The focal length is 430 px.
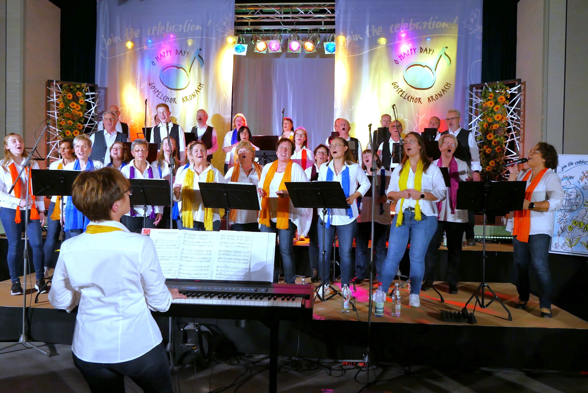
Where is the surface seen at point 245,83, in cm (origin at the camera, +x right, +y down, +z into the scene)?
(-110, -254, 981)

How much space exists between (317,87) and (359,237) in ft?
17.8

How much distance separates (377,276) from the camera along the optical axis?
5312mm

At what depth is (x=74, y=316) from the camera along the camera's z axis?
12.1 ft

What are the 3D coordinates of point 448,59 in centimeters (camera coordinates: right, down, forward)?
(277, -246, 777)

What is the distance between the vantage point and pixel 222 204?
4.17 m

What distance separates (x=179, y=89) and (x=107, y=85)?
56.3 inches

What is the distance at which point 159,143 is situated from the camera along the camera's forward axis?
684 centimetres

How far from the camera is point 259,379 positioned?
3395 mm

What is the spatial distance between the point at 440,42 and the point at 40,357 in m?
7.52

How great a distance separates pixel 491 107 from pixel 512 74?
4.04 feet

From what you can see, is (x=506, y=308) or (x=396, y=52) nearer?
(x=506, y=308)

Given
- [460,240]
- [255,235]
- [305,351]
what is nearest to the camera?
[255,235]

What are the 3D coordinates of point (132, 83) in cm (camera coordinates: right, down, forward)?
(-309, -217, 830)

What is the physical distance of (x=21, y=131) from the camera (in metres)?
6.89

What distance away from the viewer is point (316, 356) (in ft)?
12.0

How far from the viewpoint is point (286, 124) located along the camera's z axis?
6375 mm

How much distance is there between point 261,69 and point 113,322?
8758 mm

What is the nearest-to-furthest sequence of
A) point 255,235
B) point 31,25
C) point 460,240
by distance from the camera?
point 255,235 → point 460,240 → point 31,25

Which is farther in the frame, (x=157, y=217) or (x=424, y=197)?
(x=157, y=217)

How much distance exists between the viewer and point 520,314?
3955 millimetres

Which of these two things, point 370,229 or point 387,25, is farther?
point 387,25

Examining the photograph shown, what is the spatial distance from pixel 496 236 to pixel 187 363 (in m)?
4.65
